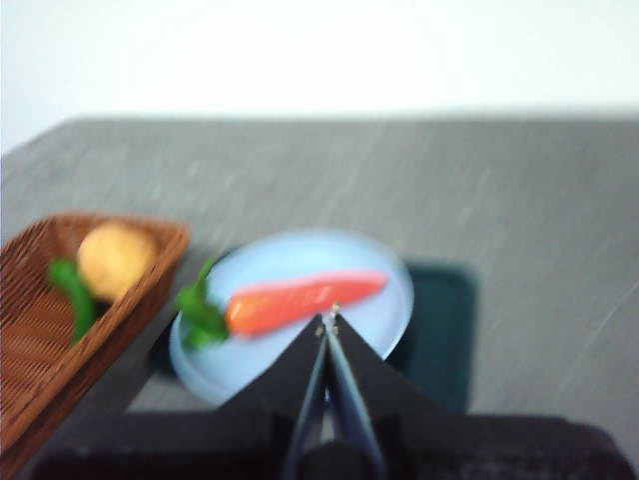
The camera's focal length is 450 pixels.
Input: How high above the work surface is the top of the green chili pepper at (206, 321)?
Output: Measured up from the work surface, the highest point of the green chili pepper at (206, 321) is at 7.1 cm.
